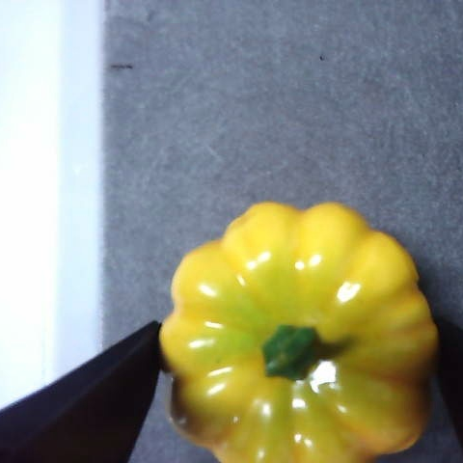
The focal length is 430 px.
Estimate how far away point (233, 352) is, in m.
0.100
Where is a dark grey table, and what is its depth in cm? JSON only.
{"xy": [298, 117], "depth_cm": 16.5}
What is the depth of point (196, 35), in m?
0.170
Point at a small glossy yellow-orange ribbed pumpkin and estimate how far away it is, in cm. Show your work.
Location: (298, 328)
Edge pixels: (161, 332), (436, 332)
Apparent size = 436 - 161 = 275 px
Physical size ~ 6.6 cm
Distance = focal length * physical size / apparent size = 430 * 6.6 / 275 = 10.3 cm
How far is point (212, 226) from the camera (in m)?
0.163
